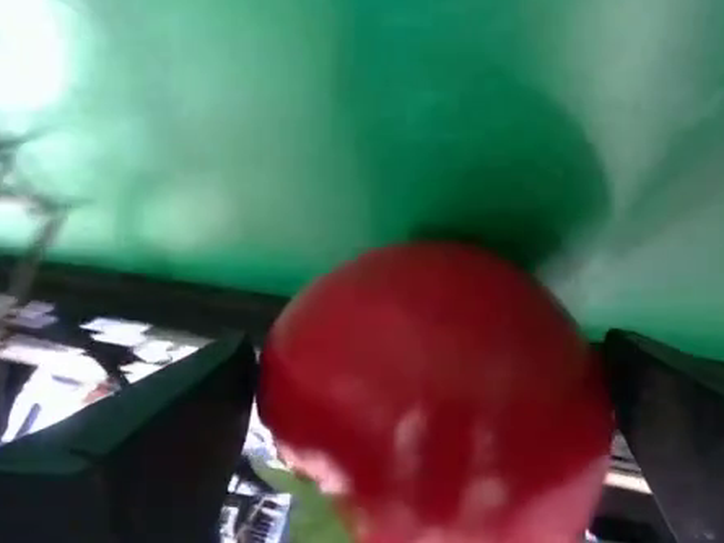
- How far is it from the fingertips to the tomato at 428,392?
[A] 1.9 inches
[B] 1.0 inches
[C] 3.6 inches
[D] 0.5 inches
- B
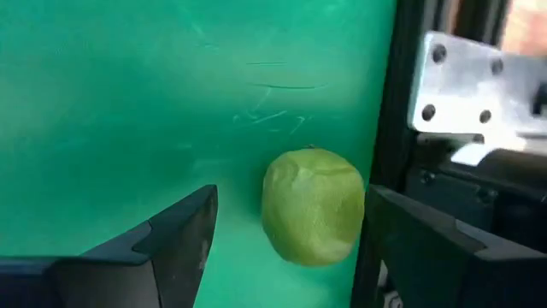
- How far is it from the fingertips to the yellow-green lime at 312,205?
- 0.3 inches
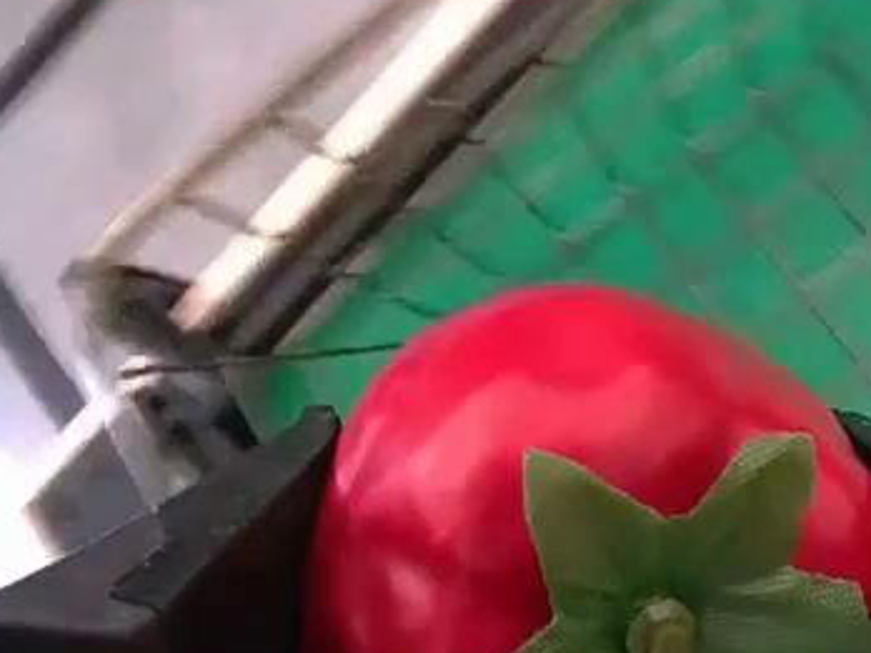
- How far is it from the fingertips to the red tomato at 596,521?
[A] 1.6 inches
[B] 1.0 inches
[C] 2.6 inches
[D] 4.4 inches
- A
